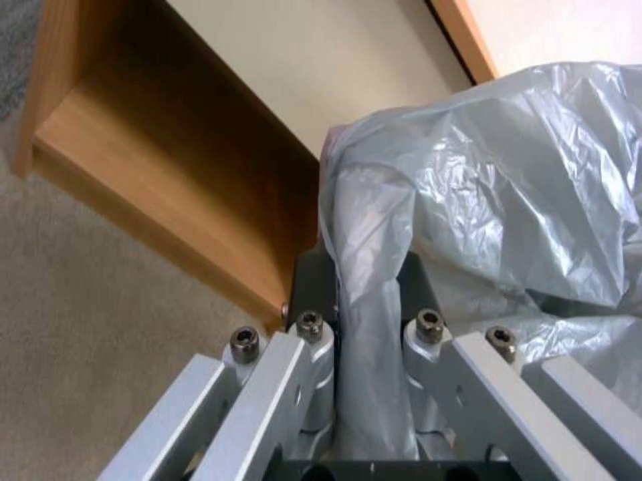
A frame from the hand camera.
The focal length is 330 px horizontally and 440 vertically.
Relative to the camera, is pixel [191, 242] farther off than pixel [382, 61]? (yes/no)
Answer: Yes.
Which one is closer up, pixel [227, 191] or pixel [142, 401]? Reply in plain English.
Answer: It looks like pixel [142, 401] is nearer.
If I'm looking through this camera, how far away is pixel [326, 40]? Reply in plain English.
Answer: 27.5 cm from the camera.
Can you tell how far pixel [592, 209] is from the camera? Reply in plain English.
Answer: Looks like 14.9 cm.
